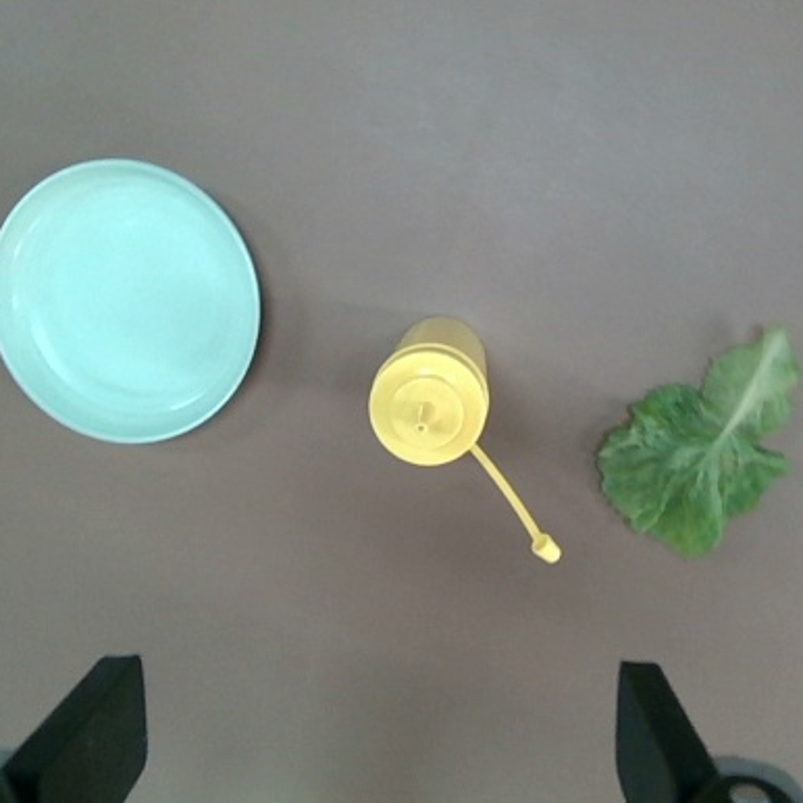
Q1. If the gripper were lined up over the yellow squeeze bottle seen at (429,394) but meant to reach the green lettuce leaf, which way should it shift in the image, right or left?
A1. Right.

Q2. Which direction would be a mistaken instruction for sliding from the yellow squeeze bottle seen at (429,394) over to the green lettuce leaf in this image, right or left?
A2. Left.

